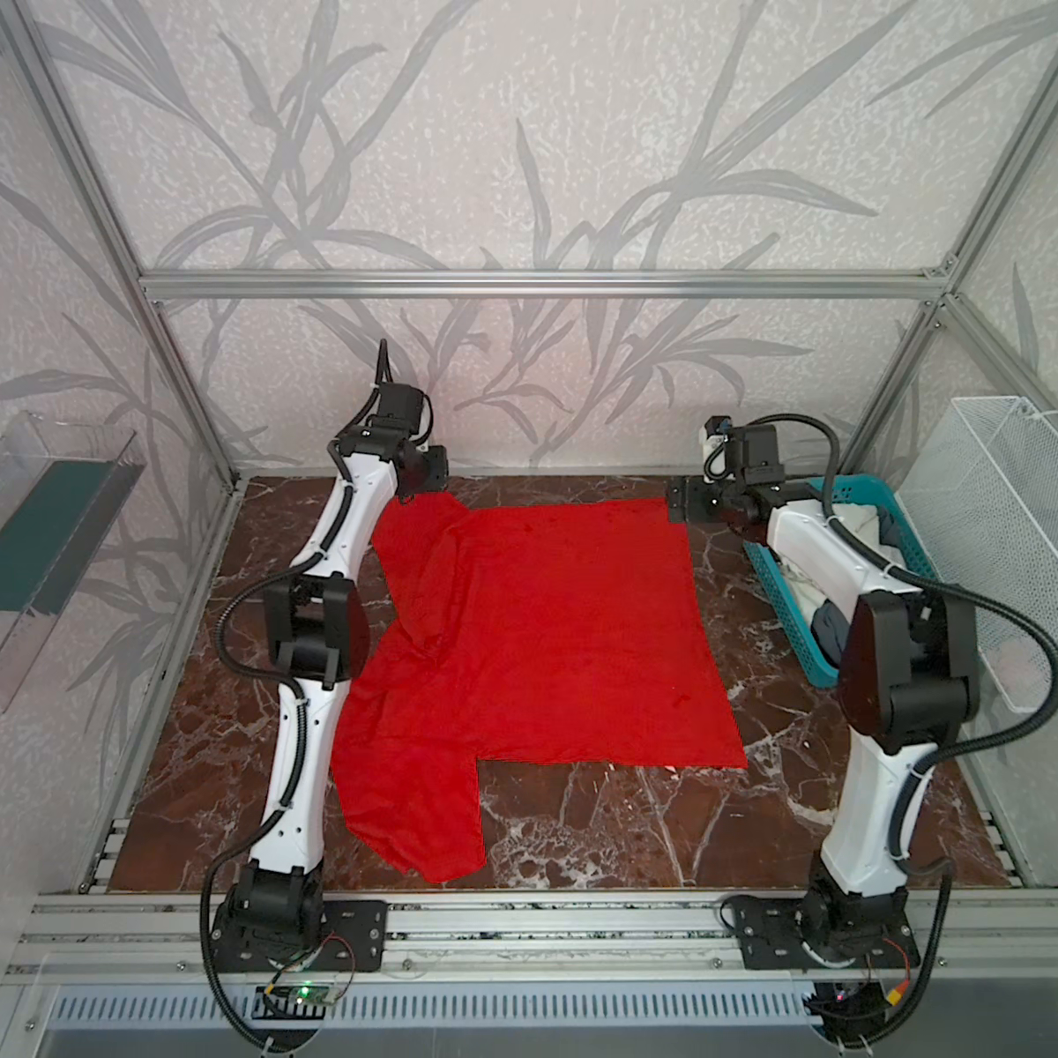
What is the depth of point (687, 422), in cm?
121.6
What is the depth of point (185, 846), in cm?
82.4
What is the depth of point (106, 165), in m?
0.855
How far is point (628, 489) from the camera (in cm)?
122.5
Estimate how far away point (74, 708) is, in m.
0.856
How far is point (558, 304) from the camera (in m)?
1.028
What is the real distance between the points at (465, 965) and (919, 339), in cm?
110.6
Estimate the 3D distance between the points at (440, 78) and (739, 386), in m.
0.677
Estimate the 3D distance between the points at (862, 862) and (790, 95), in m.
0.882
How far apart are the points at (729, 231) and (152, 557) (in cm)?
102.1
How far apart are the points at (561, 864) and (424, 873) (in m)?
0.168
